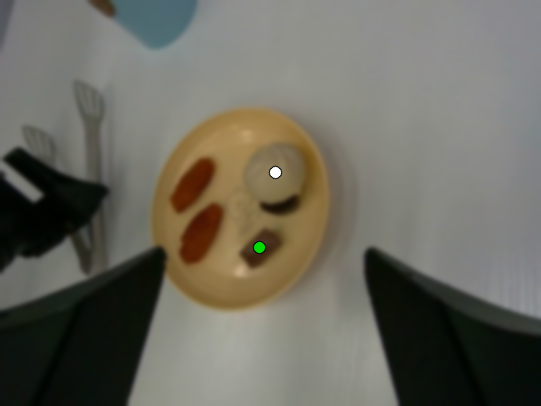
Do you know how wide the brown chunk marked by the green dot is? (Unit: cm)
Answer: 2.2 cm
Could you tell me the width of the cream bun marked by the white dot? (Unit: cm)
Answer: 5.6 cm
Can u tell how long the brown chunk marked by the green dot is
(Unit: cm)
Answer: 3.5 cm
